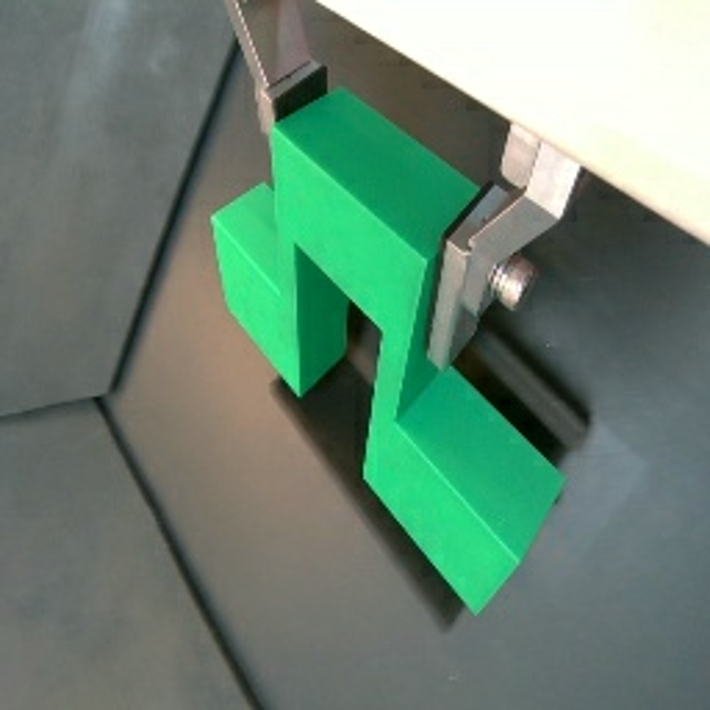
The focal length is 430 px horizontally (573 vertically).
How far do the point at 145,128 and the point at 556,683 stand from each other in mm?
335

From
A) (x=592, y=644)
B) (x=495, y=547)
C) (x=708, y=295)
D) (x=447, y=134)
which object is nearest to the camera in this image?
(x=495, y=547)

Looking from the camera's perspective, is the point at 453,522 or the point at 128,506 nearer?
the point at 453,522

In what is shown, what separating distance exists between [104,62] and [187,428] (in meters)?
0.189

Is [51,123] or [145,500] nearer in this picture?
[51,123]

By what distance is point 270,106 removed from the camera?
0.435ft

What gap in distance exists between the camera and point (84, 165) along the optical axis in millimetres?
293

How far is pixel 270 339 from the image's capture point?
20.0 cm

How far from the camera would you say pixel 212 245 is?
0.977 ft

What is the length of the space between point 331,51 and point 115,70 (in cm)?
14.3

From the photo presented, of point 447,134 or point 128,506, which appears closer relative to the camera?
point 447,134

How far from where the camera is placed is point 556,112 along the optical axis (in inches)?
2.64

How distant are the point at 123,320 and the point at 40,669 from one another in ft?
0.599

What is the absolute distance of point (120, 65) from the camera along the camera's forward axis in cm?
27.5

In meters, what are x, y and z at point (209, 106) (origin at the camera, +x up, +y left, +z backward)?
(0.126, 0.093, -0.291)

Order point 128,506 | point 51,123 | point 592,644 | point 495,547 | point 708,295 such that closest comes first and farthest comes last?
point 495,547 < point 708,295 < point 592,644 < point 51,123 < point 128,506

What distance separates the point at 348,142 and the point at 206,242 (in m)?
0.196

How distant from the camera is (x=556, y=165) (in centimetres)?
8.4

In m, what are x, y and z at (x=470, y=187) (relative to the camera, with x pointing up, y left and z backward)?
(0.036, -0.035, -0.124)

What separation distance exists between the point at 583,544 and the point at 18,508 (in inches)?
14.75

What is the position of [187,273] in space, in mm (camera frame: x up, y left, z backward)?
(44, 115, -310)

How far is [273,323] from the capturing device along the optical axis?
0.191 m

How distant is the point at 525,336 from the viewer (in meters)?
0.197
